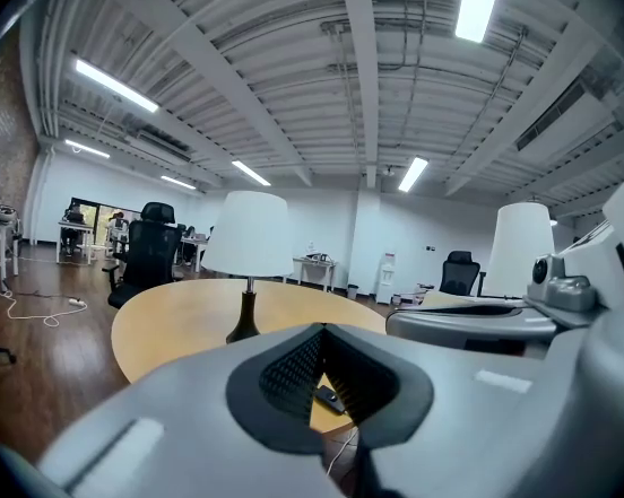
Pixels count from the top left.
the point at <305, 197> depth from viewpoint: 446 cm
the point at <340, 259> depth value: 421 cm
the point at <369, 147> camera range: 225 cm
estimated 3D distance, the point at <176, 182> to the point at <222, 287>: 561 cm
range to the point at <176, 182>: 433 cm
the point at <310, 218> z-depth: 442 cm
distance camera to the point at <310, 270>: 440 cm
